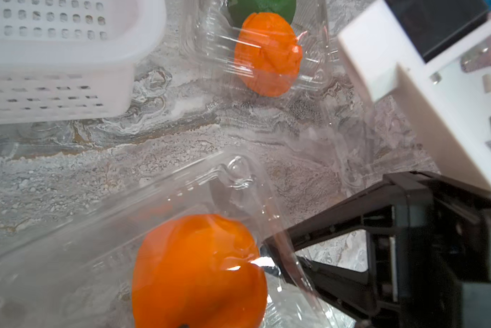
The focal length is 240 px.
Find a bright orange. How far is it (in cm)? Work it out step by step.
Pixel: (269, 52)
Edges: (236, 46), (300, 62)
Apparent size = √((300 - 236)² + (62 - 46)²) = 66 px
Physical size ≈ 6.1 cm
Depth = focal length × physical size / apparent size = 240 × 6.1 / 66 = 22.2 cm
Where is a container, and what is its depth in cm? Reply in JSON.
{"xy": [43, 324], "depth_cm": 16.3}
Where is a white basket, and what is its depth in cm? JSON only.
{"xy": [36, 52], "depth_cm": 10.5}
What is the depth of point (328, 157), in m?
0.272
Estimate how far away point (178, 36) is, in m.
0.252
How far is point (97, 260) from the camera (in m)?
0.182
